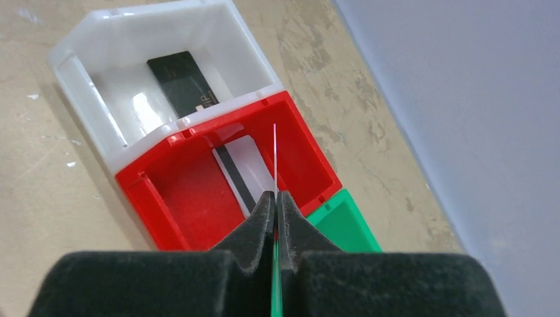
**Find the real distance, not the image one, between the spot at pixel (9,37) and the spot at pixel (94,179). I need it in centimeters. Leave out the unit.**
15.3

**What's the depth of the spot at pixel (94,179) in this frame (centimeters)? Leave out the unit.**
28.3

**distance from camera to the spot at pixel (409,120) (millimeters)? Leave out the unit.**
552

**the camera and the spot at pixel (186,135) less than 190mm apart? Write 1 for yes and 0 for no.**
0

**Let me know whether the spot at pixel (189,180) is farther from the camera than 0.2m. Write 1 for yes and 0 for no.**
1

